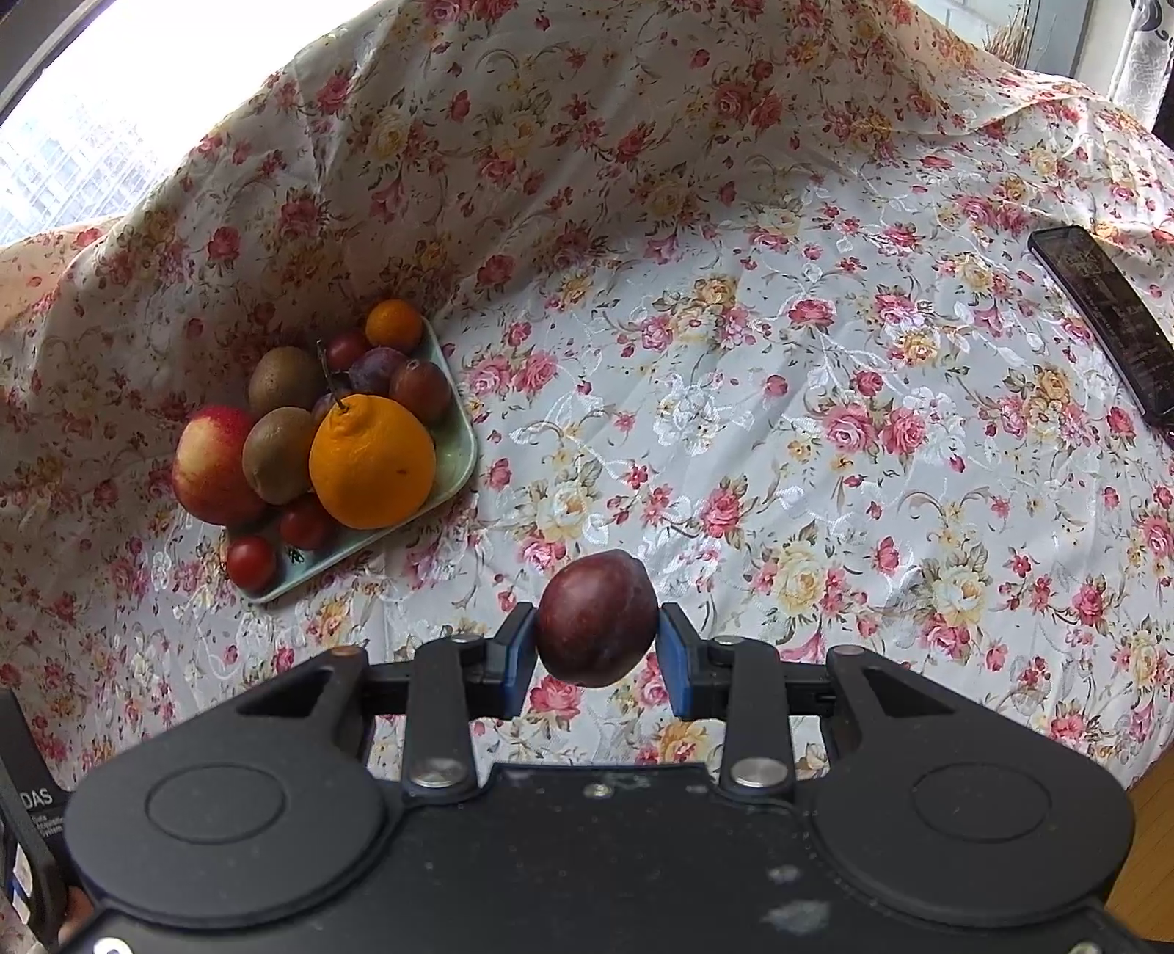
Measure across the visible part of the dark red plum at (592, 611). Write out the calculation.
Actual size ≈ 3.1 cm
Edge pixels: (576, 561), (616, 682)
Size in the image = √((616 - 576)² + (682 - 561)²) = 127 px
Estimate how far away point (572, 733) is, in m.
0.230
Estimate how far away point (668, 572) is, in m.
0.251
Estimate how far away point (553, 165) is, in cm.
29.0
